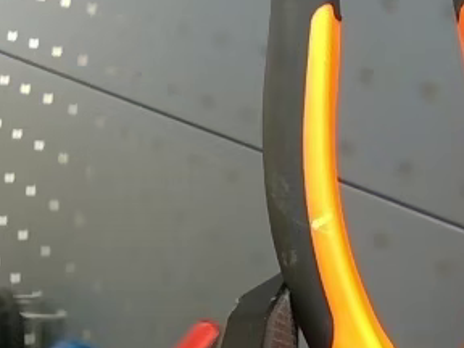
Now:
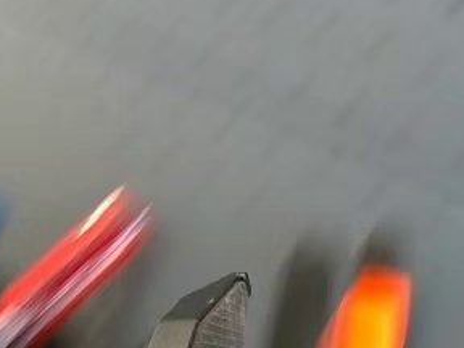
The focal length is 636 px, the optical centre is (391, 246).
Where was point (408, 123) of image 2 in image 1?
out of view
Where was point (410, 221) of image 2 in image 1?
out of view
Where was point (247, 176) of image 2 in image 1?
hidden
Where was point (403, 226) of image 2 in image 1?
out of view
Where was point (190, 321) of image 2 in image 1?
on the gripper
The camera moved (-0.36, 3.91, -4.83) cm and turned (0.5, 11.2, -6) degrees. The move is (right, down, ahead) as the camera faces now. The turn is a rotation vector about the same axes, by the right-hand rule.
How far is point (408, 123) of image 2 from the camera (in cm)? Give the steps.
In image 1: out of view, so can't triangulate
Depth by eye ≈ 25.8 cm
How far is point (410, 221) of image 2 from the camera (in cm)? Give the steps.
In image 1: out of view, so can't triangulate
Depth by eye ≈ 25.2 cm
